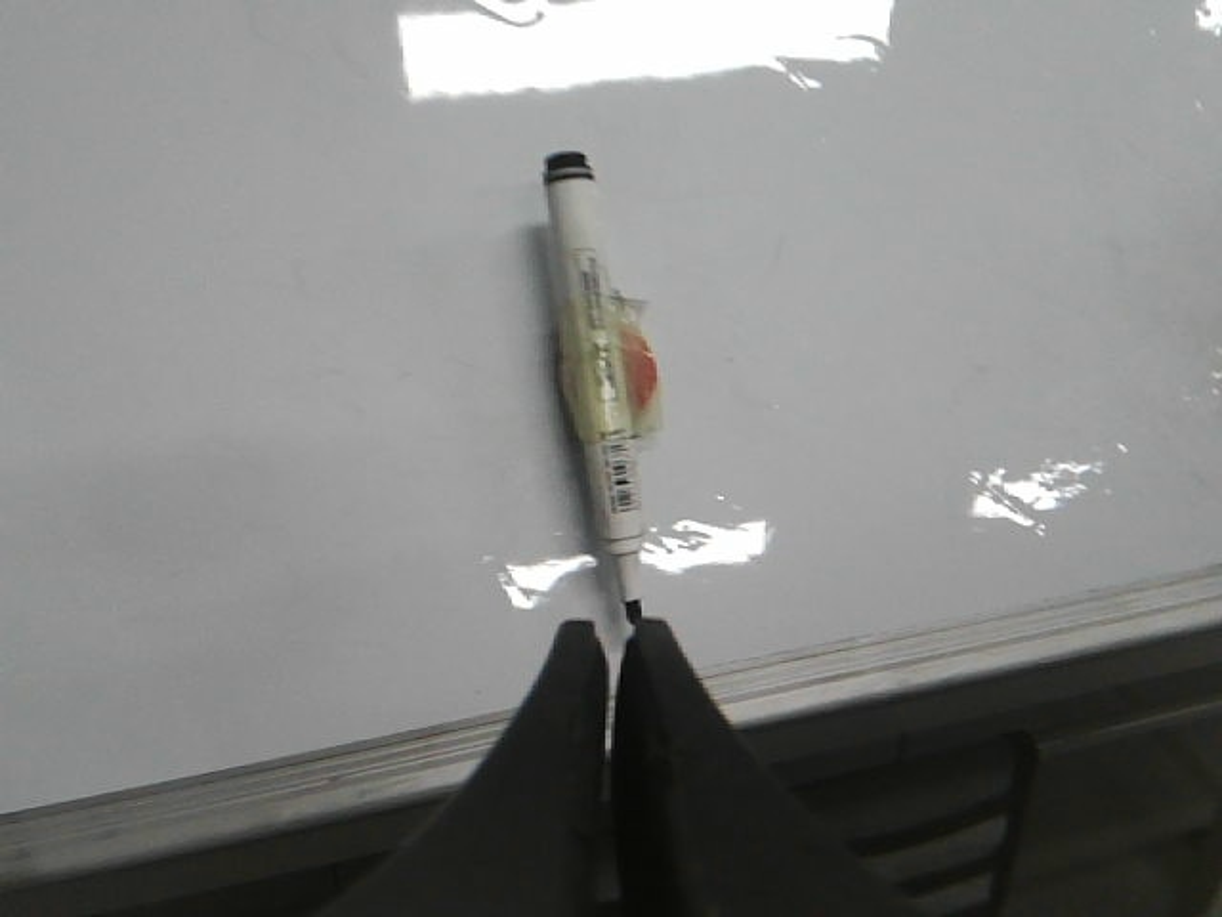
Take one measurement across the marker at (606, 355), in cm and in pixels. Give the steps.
Physical size: about 13.3 cm
Opposite edges: (591, 168), (629, 618)
Apparent size = sqrt((629 - 591)^2 + (618 - 168)^2) = 452 px
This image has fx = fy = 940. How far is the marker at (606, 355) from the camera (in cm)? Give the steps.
Depth = focal length * physical size / apparent size = 940 * 13.3 / 452 = 27.7 cm
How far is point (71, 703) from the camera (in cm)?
25.5
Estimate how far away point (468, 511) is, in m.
0.282
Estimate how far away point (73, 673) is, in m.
0.256
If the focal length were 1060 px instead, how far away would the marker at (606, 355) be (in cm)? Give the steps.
Depth = focal length * physical size / apparent size = 1060 * 13.3 / 452 = 31.2 cm
